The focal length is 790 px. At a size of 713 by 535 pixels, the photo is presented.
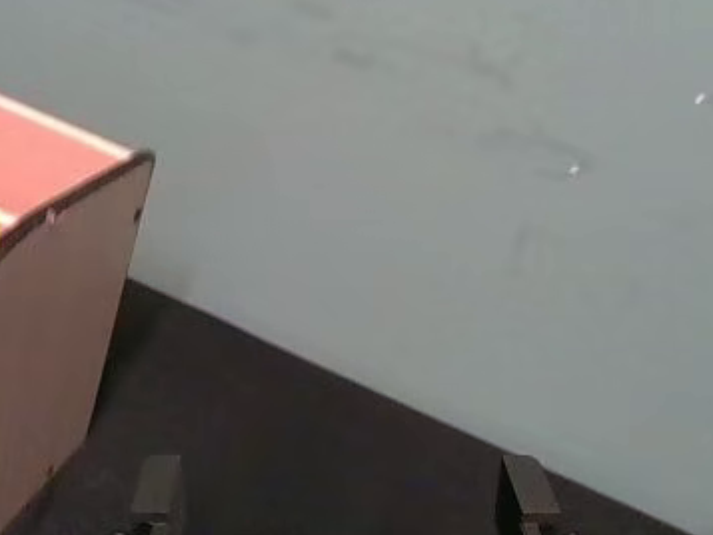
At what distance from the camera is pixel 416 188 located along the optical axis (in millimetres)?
415

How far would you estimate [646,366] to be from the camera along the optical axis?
1.411 feet

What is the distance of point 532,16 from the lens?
14.52 inches

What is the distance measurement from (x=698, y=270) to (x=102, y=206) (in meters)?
0.296

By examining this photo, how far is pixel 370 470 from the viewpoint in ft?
1.260

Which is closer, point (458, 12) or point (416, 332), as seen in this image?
point (458, 12)

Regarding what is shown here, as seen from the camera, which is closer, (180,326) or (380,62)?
(380,62)

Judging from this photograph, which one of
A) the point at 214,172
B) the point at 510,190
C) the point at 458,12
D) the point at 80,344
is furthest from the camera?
the point at 214,172

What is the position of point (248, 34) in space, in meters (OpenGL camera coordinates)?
(-0.056, 0.121, -0.401)

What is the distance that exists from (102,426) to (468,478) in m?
0.183

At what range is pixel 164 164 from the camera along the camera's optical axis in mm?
442

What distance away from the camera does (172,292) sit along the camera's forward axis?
47.5 centimetres

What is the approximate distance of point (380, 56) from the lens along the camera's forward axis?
1.285 feet

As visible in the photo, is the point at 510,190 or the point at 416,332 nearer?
the point at 510,190

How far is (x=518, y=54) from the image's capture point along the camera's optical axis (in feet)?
1.238

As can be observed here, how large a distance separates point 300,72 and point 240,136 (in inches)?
1.97

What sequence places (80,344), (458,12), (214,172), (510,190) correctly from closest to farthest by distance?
(80,344) < (458,12) < (510,190) < (214,172)

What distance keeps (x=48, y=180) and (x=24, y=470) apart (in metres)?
0.106

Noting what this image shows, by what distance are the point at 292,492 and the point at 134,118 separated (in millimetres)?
223

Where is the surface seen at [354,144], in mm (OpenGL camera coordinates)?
(-1, 65, -413)

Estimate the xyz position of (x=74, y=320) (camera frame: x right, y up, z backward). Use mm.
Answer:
(-97, -18, -267)

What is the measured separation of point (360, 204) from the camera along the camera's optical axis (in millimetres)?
426

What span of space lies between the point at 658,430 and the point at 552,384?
62mm
